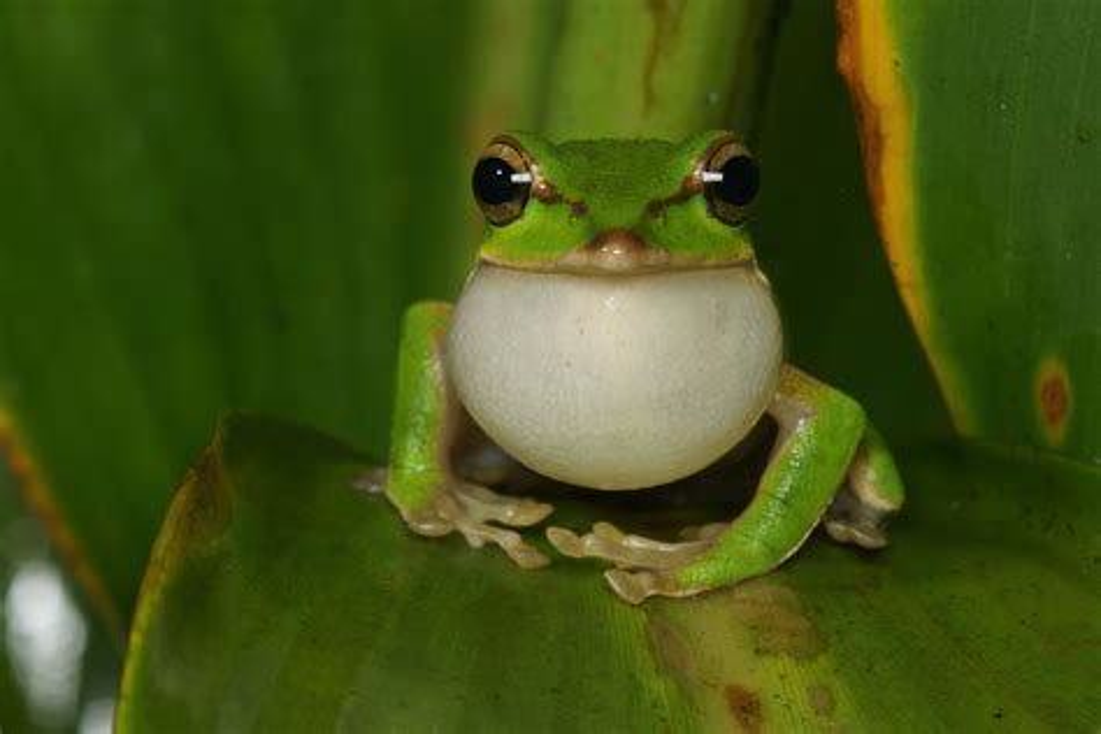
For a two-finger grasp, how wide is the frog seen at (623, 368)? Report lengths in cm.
Somewhere near 2.3 cm.
